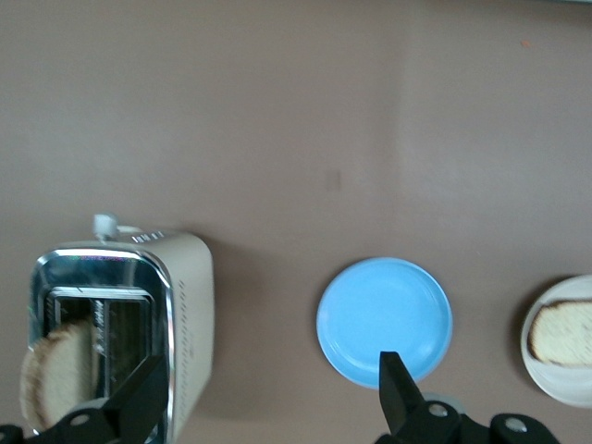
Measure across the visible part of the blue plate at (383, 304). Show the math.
Real span ~ 20.0 cm
Opposite edges: (317, 333), (450, 309)
Apparent span = sqrt((450 - 317)**2 + (333 - 309)**2) = 135 px
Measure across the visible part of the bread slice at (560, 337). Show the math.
Real span ~ 9.7 cm
Opposite edges: (560, 301), (560, 364)
Apparent span = 364 - 301 = 63 px
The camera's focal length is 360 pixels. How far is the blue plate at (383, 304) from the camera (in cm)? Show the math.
Distance from the camera = focal length * real span / apparent span = 360 * 20.0 / 135 = 53.3 cm
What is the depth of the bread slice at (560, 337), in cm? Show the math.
Distance from the camera = focal length * real span / apparent span = 360 * 9.7 / 63 = 55.4 cm
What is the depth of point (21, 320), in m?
0.555
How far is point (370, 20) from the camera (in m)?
0.516
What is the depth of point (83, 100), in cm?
52.9
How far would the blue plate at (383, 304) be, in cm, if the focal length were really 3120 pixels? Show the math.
Distance from the camera = focal length * real span / apparent span = 3120 * 20.0 / 135 = 462.2 cm
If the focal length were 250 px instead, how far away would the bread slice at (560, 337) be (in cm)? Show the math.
Distance from the camera = focal length * real span / apparent span = 250 * 9.7 / 63 = 38.5 cm
